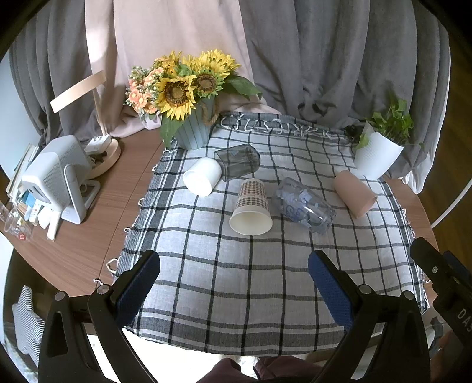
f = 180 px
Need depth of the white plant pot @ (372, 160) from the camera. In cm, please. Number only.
40.7
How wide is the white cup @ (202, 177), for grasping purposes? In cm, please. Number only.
8.7
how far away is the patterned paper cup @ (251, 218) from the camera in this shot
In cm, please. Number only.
31.1
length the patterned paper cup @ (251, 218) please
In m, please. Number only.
0.101
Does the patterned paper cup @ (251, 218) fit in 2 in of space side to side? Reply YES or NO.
NO
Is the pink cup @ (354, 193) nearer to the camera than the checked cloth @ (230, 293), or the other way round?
checked cloth
